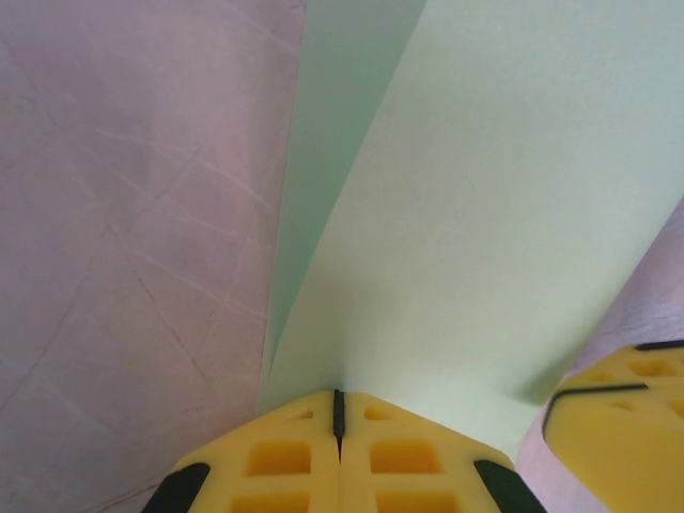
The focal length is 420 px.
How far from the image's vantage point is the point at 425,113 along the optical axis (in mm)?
86

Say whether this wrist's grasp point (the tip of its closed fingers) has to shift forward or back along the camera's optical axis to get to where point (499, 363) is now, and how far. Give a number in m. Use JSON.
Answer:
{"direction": "forward", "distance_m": 0.034}

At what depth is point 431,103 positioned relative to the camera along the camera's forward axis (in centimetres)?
8.6

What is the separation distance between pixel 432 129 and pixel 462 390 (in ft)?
0.24

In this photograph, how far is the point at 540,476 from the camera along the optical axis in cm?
16.4

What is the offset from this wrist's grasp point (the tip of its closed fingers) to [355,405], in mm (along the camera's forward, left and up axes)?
(-11, -3, 6)

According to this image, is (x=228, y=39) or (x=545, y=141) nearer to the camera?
(x=228, y=39)

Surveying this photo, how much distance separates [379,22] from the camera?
0.08m

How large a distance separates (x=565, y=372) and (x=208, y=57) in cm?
15.6

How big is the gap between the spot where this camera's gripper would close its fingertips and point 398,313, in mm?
26

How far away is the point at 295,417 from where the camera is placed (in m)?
0.08

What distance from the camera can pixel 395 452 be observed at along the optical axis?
0.231 feet

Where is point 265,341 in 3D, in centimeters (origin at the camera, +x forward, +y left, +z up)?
(8.1, 1.4, -1.6)

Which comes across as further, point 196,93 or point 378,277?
point 378,277

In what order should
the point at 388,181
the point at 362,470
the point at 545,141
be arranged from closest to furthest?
the point at 362,470 < the point at 388,181 < the point at 545,141

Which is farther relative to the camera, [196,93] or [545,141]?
[545,141]

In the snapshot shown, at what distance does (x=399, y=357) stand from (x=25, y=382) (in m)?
0.07

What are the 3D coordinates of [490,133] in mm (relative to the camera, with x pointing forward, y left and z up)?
(98, -36, 29)

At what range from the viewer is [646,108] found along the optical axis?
0.14 metres

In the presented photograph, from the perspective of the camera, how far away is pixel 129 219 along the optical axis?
6.3 cm

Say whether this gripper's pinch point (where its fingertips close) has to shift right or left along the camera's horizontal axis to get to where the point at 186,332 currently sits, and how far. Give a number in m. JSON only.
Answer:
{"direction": "left", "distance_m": 0.026}

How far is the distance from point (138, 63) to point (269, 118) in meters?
0.02

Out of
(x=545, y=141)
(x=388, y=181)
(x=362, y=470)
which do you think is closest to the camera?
(x=362, y=470)

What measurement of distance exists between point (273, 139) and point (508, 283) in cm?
8.0

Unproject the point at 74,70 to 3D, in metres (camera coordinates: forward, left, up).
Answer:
(0.055, 0.035, 0.025)

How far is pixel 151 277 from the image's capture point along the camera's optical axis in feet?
0.22

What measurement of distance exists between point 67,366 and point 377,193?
61 millimetres
